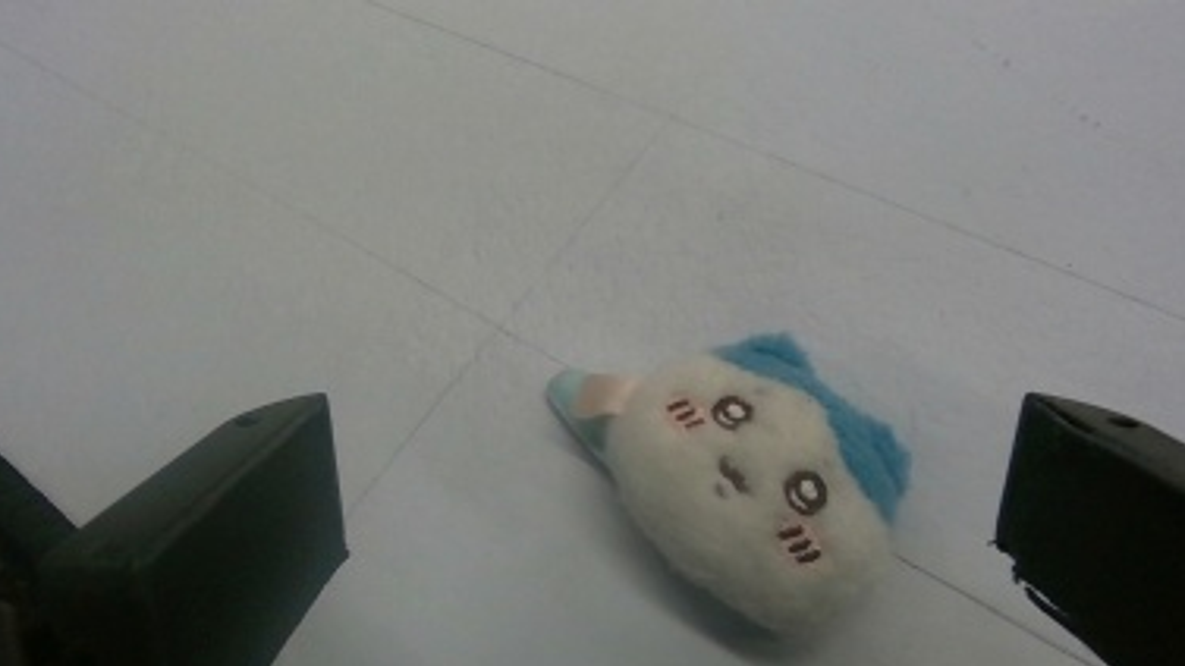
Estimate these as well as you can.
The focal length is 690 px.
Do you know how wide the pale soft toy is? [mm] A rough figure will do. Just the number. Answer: 59
